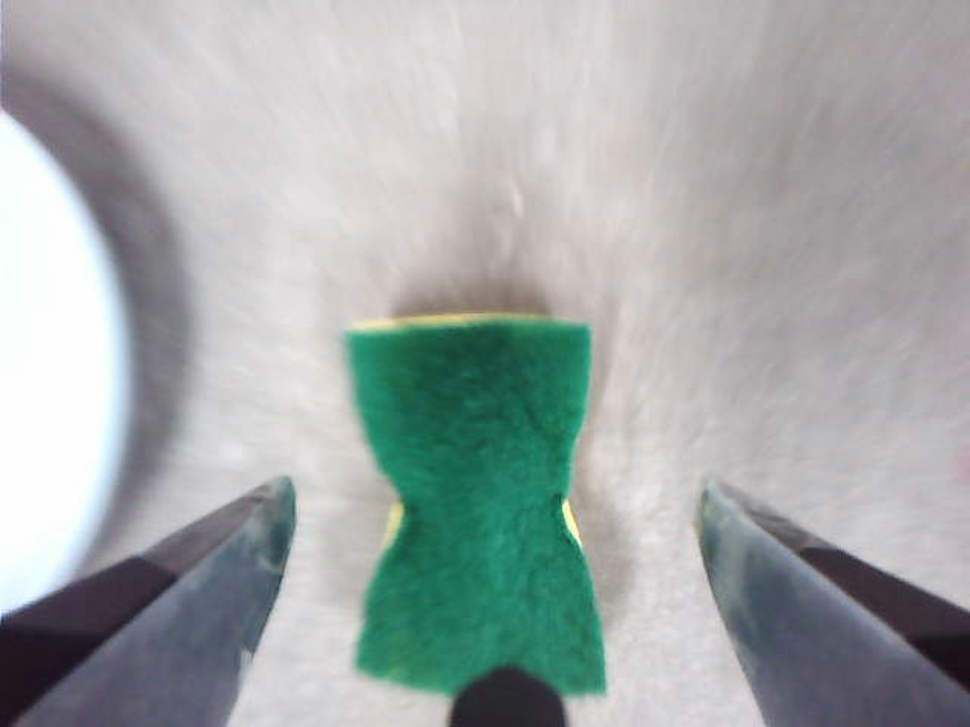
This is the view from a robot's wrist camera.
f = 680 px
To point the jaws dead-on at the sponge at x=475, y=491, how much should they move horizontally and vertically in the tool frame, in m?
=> 0.005 m left / 0.023 m down.
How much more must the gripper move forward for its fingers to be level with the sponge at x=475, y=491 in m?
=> Approximately 0.038 m.
